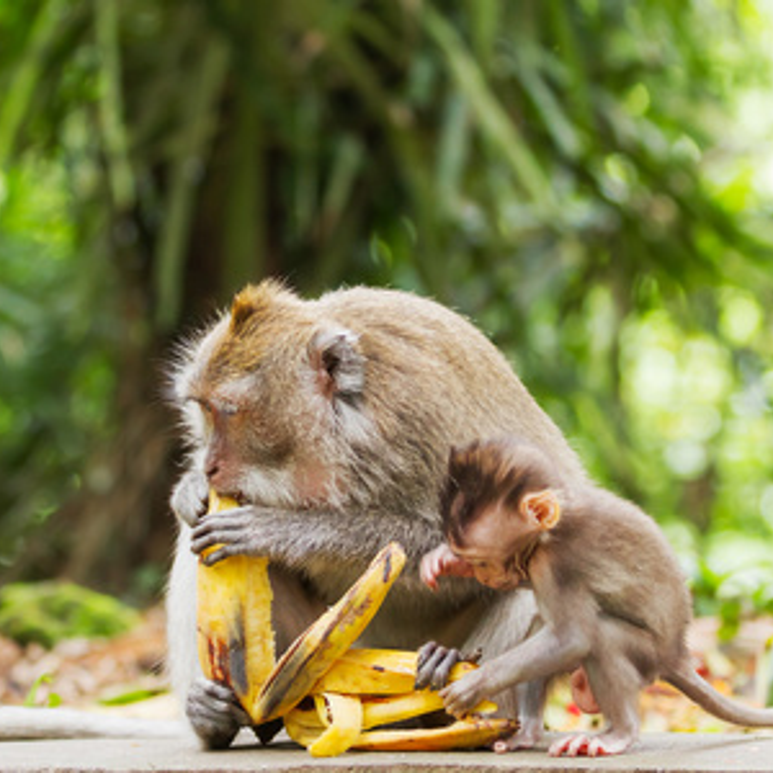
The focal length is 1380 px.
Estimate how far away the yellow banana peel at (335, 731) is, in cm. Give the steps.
Edges: (332, 693), (332, 757)
Actual size ≈ 13.2 cm
Size in the image = 757 − 693 = 64 px
Depth = focal length × actual size / size in the image = 1380 × 13.2 / 64 = 284.6 cm
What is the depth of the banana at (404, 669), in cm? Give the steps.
Edges: (329, 669), (472, 669)
Actual size ≈ 31.2 cm
Size in the image = 472 − 329 = 143 px
Depth = focal length × actual size / size in the image = 1380 × 31.2 / 143 = 301.1 cm
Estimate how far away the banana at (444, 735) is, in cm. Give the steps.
Edges: (351, 747), (517, 727)
Actual size ≈ 35.7 cm
Size in the image = √((517 − 351)² + (747 − 727)²) = 167 px
Depth = focal length × actual size / size in the image = 1380 × 35.7 / 167 = 295.0 cm
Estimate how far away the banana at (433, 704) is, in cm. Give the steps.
Edges: (364, 720), (494, 704)
Actual size ≈ 28.3 cm
Size in the image = √((494 − 364)² + (720 − 704)²) = 131 px
Depth = focal length × actual size / size in the image = 1380 × 28.3 / 131 = 298.1 cm
